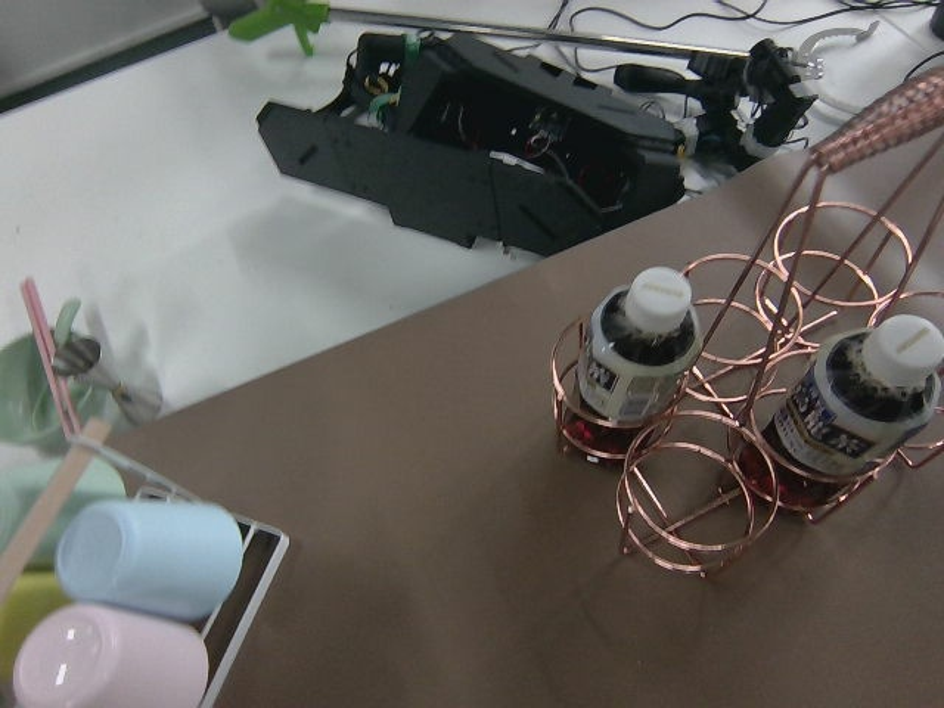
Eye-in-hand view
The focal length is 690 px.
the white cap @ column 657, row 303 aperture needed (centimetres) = 3
